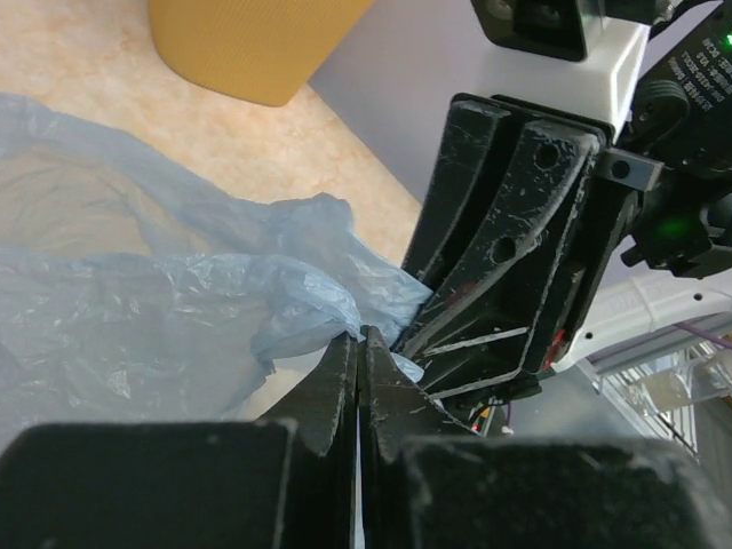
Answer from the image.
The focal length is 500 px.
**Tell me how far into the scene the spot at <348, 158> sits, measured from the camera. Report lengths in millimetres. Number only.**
737

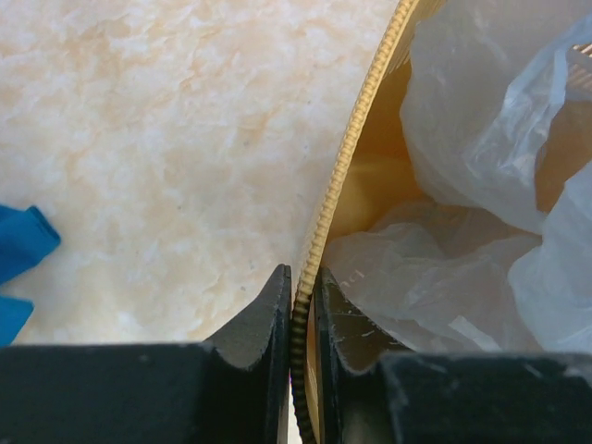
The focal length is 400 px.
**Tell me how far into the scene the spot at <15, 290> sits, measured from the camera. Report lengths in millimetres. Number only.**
402

